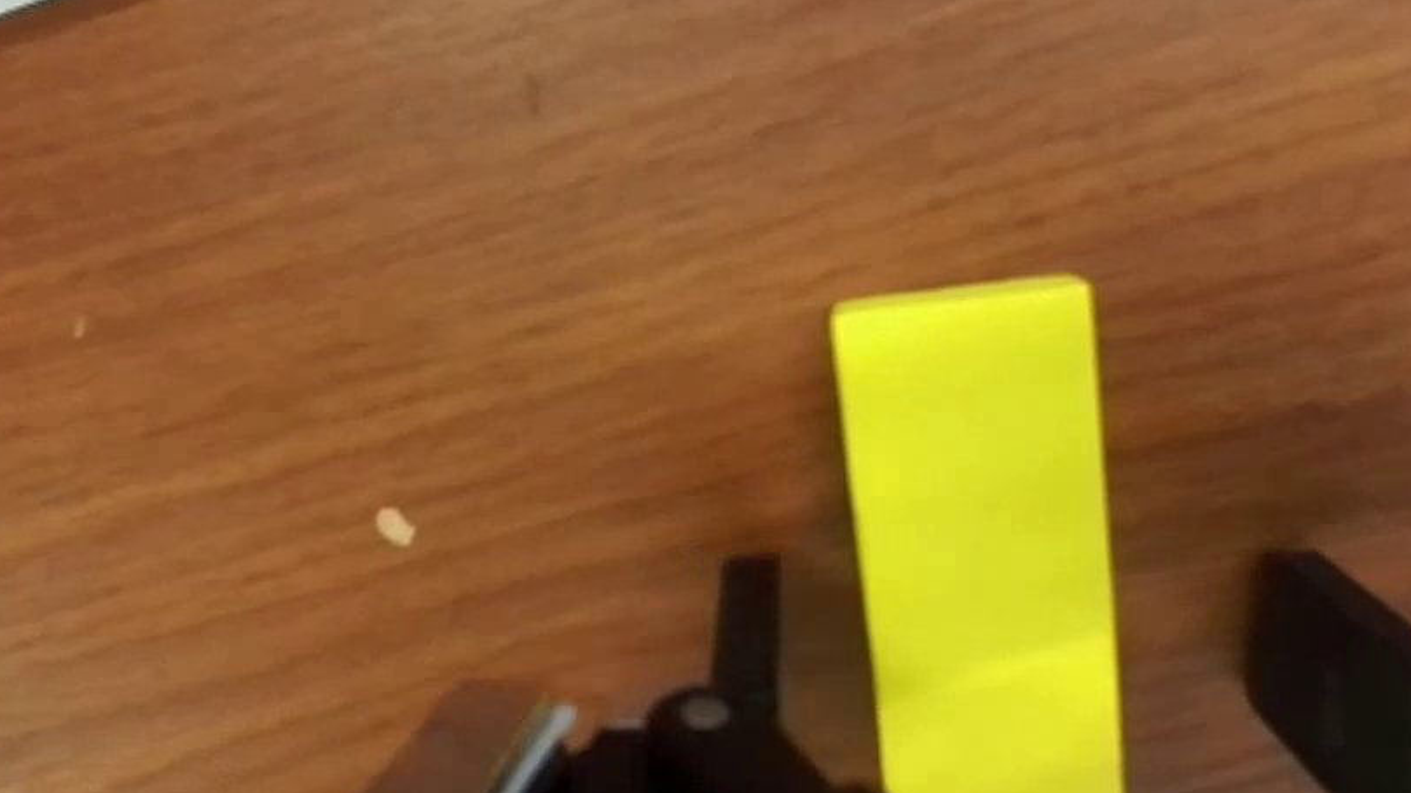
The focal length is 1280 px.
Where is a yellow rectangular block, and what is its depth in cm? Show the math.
Pixel: (966, 362)
Edges: (866, 611), (1111, 587)
Apparent size = √((1111 − 866)² + (611 − 587)²) = 246 px
Actual size ≈ 3.1 cm
Distance from the camera = focal length × actual size / apparent size = 1280 × 3.1 / 246 = 16.1 cm
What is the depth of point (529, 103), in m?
0.163
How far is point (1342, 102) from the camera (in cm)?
15.5
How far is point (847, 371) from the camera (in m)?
0.157
